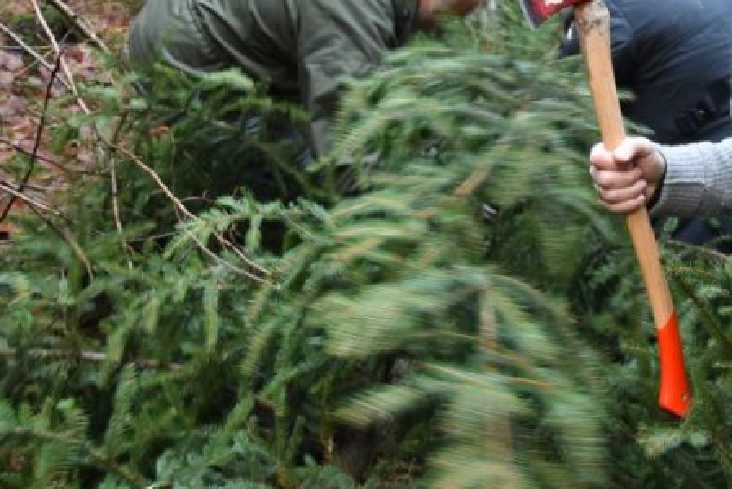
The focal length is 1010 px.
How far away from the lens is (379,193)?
233 centimetres

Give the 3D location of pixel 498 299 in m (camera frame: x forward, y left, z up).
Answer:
(2.00, -0.26, -0.11)

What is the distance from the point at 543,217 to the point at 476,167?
0.19 metres

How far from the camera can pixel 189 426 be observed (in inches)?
113

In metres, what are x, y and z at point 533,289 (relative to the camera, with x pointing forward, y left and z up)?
(2.14, -0.36, -0.09)

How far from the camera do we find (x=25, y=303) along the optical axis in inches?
118

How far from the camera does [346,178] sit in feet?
10.3

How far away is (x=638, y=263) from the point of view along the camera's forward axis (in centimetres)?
245

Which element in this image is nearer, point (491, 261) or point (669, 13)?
point (491, 261)

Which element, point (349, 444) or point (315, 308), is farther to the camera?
point (349, 444)

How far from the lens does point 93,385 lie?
3.05 m

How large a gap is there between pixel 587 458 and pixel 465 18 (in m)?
2.57

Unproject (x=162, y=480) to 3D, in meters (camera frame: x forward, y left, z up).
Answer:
(2.55, 0.49, -0.56)

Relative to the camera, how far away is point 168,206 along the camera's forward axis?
3.79 m

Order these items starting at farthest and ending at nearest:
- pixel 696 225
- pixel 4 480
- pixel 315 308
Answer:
pixel 696 225 → pixel 4 480 → pixel 315 308

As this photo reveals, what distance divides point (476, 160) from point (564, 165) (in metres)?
0.20

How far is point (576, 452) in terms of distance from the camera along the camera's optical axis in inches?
69.5

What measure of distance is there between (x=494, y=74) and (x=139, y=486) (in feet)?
4.48

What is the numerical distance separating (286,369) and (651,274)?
93 cm

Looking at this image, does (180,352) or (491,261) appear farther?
(180,352)

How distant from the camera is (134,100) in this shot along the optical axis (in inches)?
143

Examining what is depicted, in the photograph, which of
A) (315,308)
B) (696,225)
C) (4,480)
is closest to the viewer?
(315,308)

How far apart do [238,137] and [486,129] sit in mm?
1712
